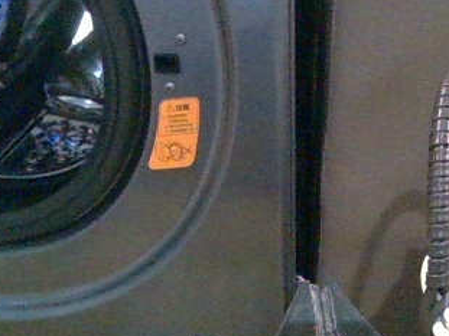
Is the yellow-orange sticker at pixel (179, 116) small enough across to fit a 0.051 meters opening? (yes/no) yes
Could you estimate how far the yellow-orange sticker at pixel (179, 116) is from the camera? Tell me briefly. The yellow-orange sticker at pixel (179, 116) is at a depth of 0.447 meters.
